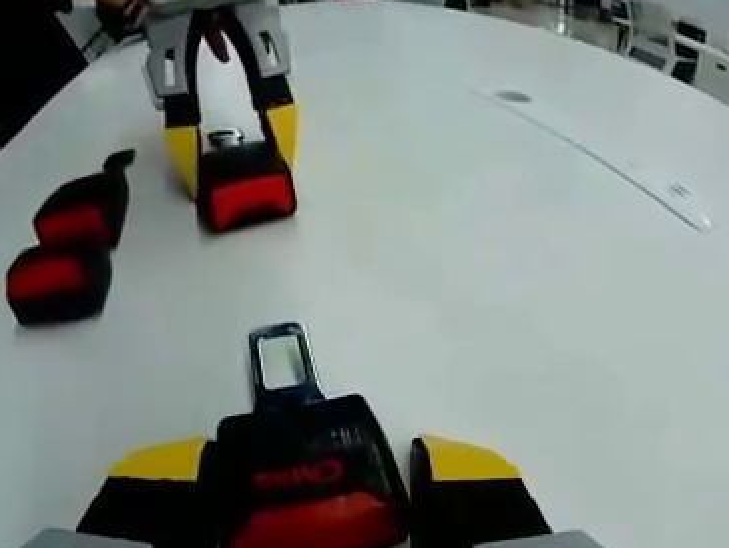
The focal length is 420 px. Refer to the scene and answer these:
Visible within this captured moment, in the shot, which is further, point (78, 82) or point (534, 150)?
point (78, 82)

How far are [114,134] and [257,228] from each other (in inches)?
10.99

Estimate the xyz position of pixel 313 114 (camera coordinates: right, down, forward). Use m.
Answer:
(-0.044, -0.149, 0.373)

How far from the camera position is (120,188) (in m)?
0.234

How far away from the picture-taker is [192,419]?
0.446 feet

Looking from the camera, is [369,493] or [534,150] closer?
[369,493]

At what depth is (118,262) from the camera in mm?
205

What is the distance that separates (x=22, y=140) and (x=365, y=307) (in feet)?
1.770

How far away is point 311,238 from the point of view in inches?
8.71

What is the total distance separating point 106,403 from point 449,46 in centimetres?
71.6

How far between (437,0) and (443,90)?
1.178 m

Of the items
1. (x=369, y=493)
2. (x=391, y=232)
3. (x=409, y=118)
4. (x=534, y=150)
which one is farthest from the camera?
(x=409, y=118)

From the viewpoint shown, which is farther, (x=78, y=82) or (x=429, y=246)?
(x=78, y=82)

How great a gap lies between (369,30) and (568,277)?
0.785 meters

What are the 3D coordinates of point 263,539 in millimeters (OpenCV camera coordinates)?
(-21, 63, 83)

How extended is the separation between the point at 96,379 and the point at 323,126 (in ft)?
0.903

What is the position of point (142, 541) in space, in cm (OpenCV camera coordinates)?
(-3.7, 4.9, 5.6)

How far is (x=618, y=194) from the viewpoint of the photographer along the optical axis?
0.861 ft

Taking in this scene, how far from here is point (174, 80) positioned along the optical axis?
225 mm

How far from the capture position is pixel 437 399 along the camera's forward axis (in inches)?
5.74

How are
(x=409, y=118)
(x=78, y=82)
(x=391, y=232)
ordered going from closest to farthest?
(x=391, y=232) → (x=409, y=118) → (x=78, y=82)

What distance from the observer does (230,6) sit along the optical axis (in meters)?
0.222

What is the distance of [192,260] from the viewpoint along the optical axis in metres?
0.206
